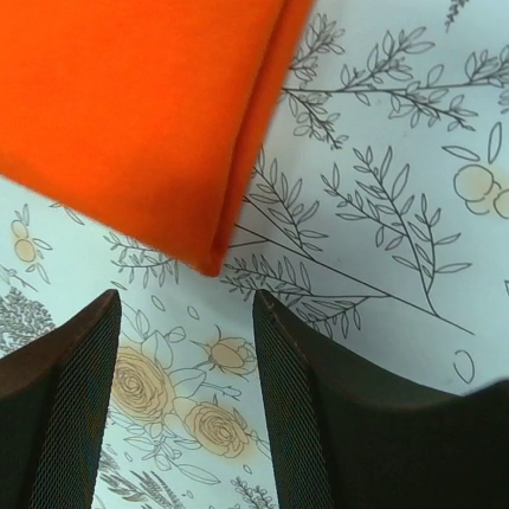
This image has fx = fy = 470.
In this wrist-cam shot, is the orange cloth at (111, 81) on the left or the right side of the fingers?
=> left
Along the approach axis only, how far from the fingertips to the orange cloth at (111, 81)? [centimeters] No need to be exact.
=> 6 cm
